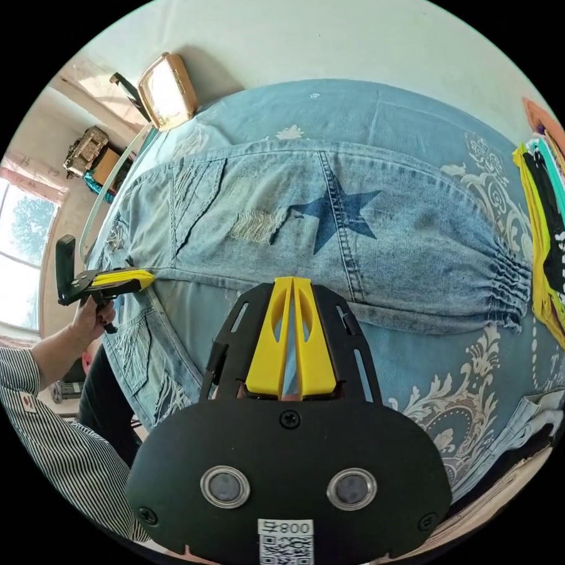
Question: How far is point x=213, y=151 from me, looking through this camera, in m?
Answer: Approximately 0.334 meters.

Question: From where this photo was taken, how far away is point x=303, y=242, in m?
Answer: Approximately 0.216 meters.

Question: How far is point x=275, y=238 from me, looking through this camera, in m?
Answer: Approximately 0.231 meters.

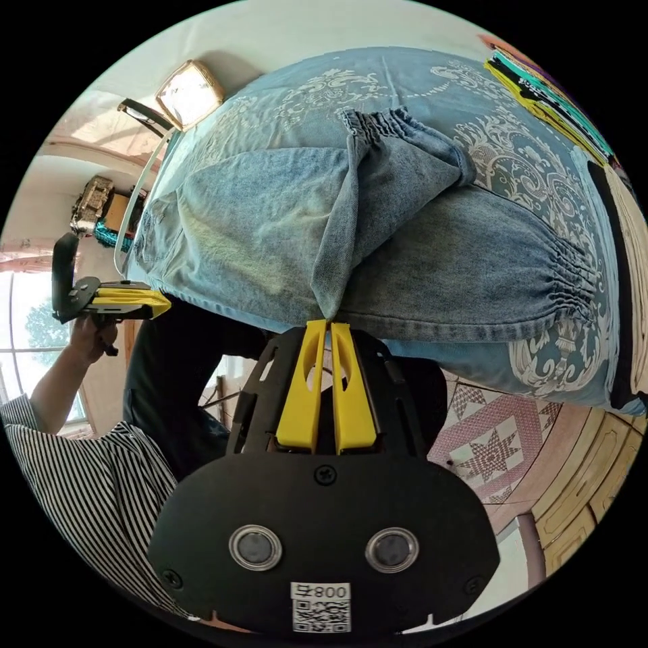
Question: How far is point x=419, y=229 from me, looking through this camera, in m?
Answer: Approximately 0.168 meters.

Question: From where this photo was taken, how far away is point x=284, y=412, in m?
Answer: Approximately 0.067 meters.

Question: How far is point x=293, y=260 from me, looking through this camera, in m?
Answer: Approximately 0.215 meters.

